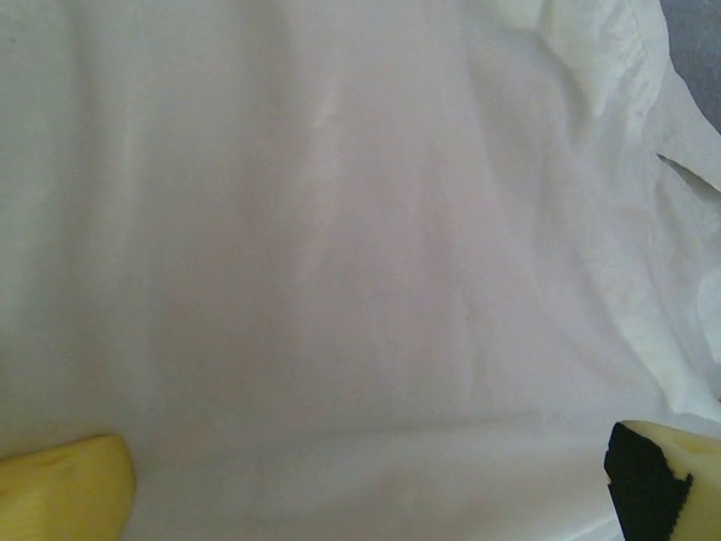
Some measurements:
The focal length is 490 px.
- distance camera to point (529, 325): 17.0 cm
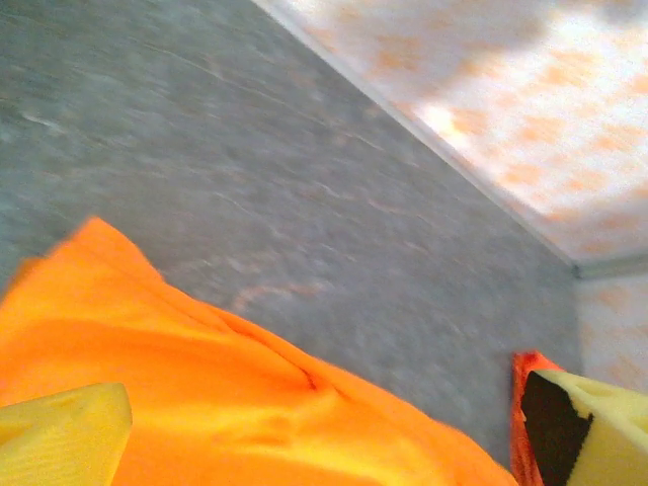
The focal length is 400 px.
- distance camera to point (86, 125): 25.6 cm
